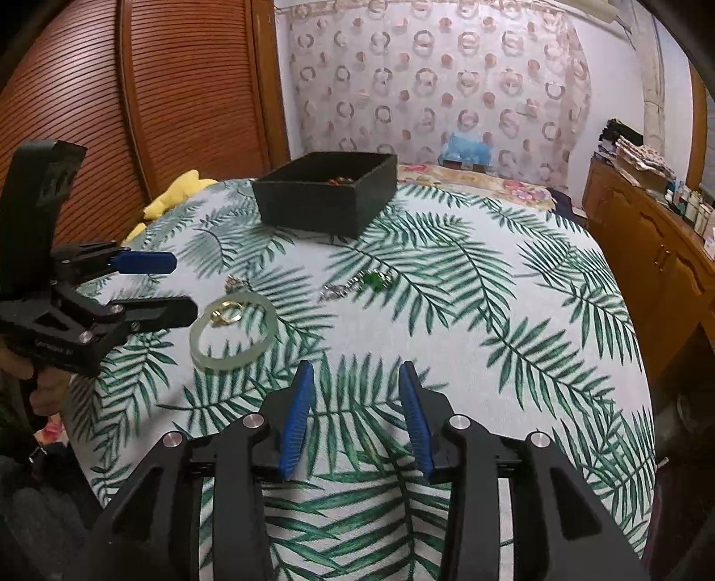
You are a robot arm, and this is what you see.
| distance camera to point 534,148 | 56 inches |
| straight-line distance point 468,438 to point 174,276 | 12 inches |
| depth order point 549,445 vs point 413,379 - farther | Point 413,379 |
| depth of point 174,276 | 10 inches |
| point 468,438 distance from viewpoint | 3 inches |
